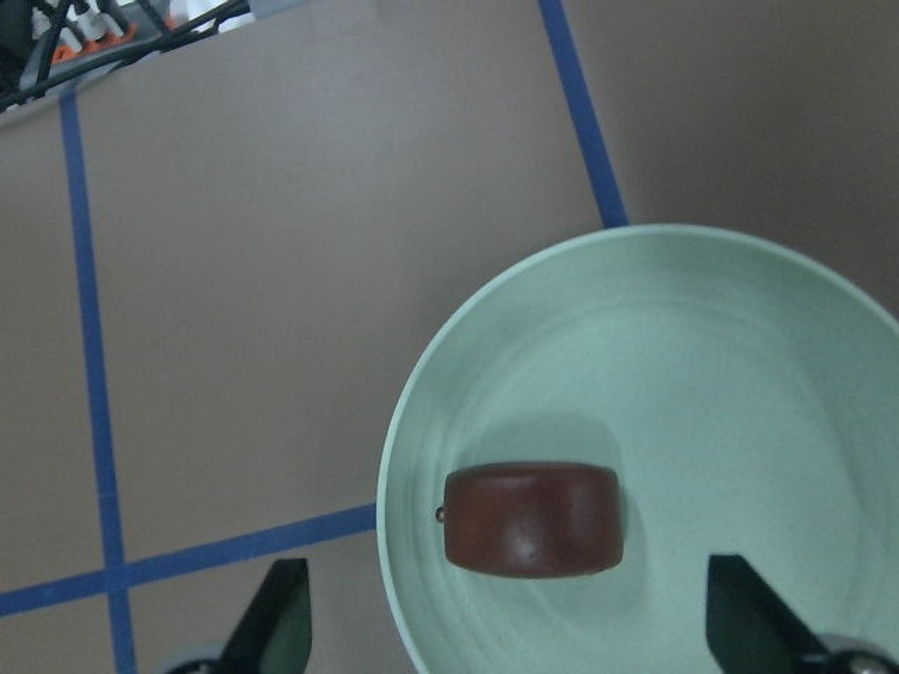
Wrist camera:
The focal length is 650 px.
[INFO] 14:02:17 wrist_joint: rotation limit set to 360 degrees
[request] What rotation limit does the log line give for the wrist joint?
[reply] The rotation limit is set to 360 degrees.
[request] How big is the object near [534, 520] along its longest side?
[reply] 6.3 cm
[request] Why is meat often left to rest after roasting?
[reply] To help it keep its juices
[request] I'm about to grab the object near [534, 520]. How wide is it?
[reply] 3.7 cm
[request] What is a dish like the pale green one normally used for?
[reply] Holding or serving food
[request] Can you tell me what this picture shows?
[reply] A dark reddish-brown object sits in a pale green round dish on a grey-brown surface marked with blue lines, with dark gripper fingers at the bottom edge and some cables at the top left.
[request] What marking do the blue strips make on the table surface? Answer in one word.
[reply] Lines
